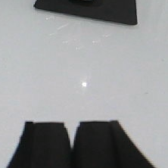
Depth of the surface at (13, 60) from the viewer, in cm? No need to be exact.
About 44 cm from the camera.
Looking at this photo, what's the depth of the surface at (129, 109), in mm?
Looks like 399 mm.
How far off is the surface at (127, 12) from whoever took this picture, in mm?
The depth is 598 mm.
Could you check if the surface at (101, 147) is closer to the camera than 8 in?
Yes.
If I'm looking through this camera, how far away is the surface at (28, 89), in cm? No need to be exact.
I'd estimate 40 cm.
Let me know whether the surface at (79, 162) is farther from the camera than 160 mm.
No.
